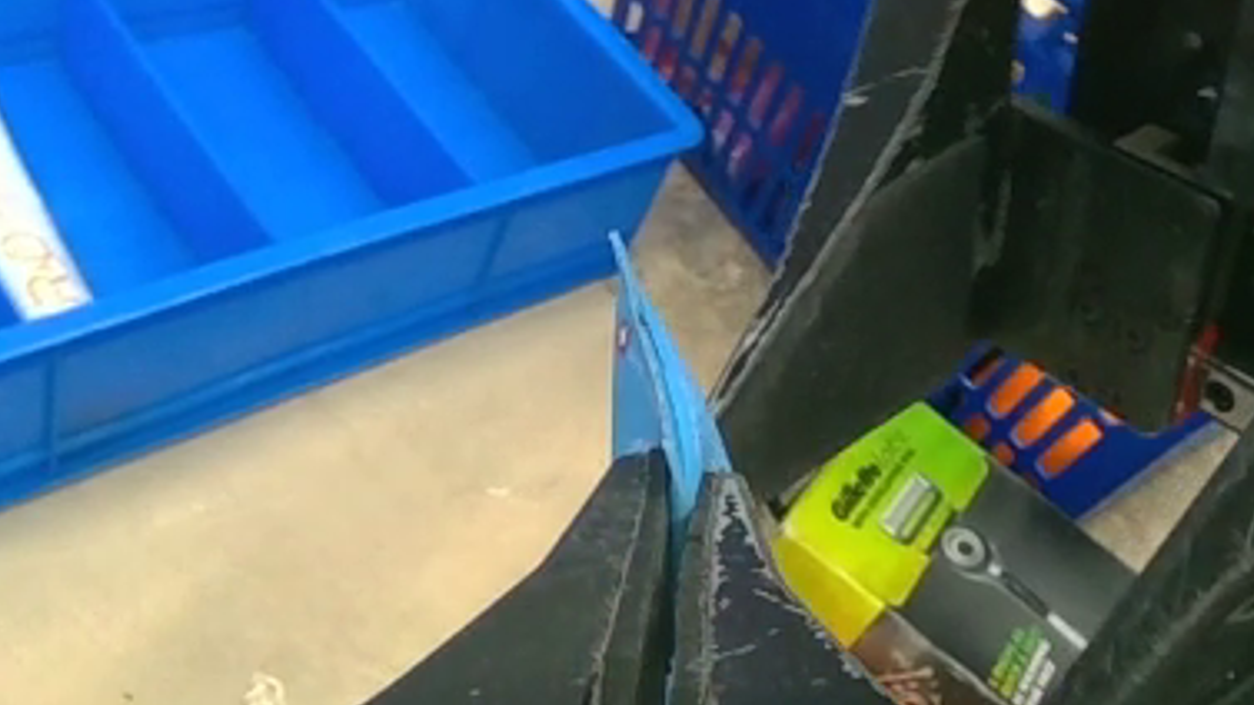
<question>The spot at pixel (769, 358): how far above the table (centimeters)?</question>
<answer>about 25.9 centimetres</answer>
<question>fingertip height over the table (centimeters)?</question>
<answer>about 28.1 centimetres</answer>
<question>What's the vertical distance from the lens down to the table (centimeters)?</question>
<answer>about 39.8 centimetres</answer>
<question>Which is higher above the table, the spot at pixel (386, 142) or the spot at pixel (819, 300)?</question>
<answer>the spot at pixel (819, 300)</answer>
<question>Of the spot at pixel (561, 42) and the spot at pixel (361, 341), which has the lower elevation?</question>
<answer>the spot at pixel (361, 341)</answer>
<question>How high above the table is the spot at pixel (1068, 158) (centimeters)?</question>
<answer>about 28.9 centimetres</answer>
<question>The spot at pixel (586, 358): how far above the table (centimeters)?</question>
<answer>about 0.0 centimetres</answer>
